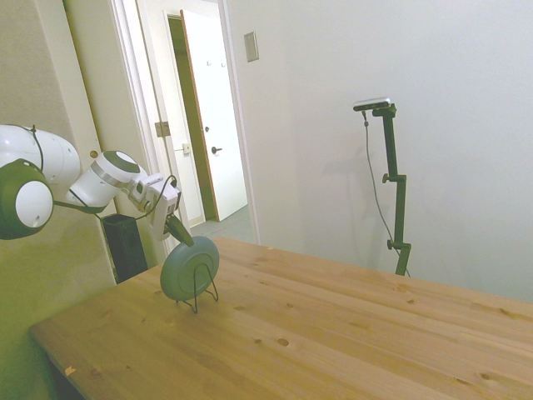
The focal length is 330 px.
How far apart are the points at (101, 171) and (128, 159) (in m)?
0.08
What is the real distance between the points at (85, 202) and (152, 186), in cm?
16.8
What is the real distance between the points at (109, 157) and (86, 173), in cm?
7.5
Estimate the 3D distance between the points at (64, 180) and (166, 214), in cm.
27.4
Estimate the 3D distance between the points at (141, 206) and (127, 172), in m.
0.11
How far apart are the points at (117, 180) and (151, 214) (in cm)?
13.6
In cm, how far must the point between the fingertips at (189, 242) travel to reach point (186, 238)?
1.4
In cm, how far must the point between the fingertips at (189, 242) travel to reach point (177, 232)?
4.2
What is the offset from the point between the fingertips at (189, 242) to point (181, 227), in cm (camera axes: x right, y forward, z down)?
-2.1, 0.5, -4.0
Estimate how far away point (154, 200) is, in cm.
87.5
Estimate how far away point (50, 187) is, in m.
0.64
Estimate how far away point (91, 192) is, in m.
0.82
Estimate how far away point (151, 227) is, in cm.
94.4
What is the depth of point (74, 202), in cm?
77.3
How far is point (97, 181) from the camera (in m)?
0.82
